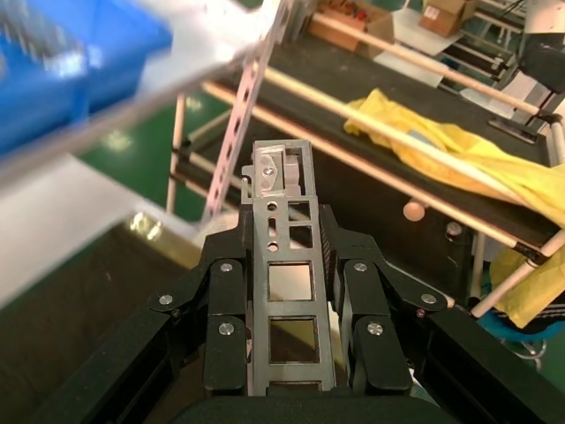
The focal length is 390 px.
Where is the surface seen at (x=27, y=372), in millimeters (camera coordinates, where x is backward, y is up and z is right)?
(-367, -161, -255)

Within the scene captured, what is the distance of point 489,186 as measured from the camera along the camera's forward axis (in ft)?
3.295

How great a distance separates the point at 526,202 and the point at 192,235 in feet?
2.694

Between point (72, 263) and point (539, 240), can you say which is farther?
point (539, 240)

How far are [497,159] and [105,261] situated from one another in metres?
1.026

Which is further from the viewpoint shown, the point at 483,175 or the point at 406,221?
the point at 406,221

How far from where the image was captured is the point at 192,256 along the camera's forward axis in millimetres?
529

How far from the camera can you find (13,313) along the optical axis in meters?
0.394

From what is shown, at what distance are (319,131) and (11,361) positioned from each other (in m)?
0.913

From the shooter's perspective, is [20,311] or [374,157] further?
[374,157]

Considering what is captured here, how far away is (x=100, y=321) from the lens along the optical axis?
1.400ft

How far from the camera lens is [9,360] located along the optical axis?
1.203 feet

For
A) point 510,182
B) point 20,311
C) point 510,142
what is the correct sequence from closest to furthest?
1. point 20,311
2. point 510,182
3. point 510,142

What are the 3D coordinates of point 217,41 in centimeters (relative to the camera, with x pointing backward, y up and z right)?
(-43.0, 19.2, -7.4)

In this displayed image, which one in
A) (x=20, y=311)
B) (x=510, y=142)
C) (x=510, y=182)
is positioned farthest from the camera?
(x=510, y=142)

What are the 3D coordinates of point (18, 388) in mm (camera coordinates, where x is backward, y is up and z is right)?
(-356, -172, -258)

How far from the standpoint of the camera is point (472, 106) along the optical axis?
1.561m

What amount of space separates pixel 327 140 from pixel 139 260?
29.44 inches

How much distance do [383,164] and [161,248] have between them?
29.57 inches

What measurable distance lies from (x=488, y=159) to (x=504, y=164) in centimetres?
4.3

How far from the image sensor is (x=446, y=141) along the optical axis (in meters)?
1.171

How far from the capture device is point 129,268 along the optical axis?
48.0 cm

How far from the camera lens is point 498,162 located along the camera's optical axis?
106.0cm
